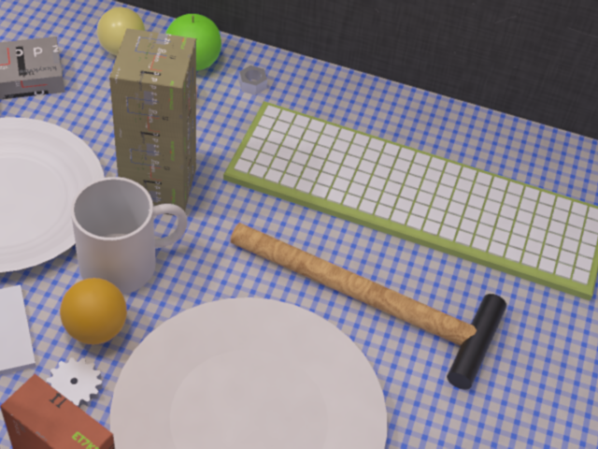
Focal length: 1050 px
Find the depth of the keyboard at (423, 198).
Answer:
around 47.4 inches
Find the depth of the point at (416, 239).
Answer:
around 46.4 inches
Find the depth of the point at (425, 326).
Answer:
around 43.3 inches
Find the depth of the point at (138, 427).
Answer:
around 39.5 inches
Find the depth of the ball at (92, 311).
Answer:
around 40.3 inches
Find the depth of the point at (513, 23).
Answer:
around 48.0 inches
